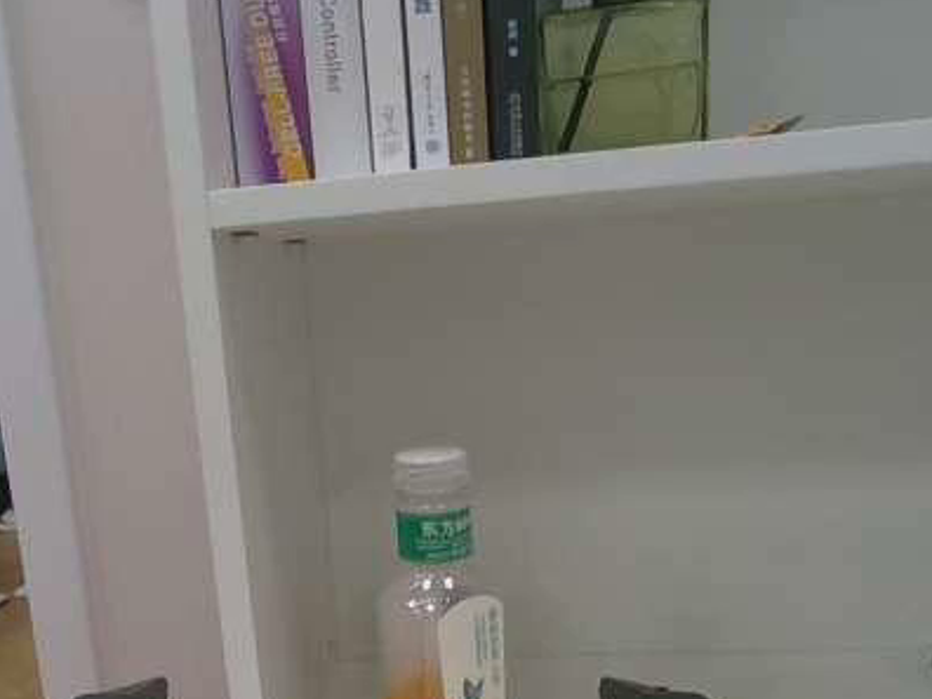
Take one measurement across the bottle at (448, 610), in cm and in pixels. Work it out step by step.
Physical size: about 6.5 cm
Edges: (379, 613), (499, 608)
Size in pixels = sqrt((499 - 379)^2 + (613 - 608)^2) = 120 px
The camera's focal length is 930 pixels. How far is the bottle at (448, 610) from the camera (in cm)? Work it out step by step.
Distance from the camera = focal length * physical size / size in pixels = 930 * 6.5 / 120 = 50.4 cm
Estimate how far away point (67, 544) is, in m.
0.765
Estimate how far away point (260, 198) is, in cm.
44.4
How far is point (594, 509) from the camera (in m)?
0.687
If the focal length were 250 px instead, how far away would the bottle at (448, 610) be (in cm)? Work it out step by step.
Distance from the camera = focal length * physical size / size in pixels = 250 * 6.5 / 120 = 13.5 cm
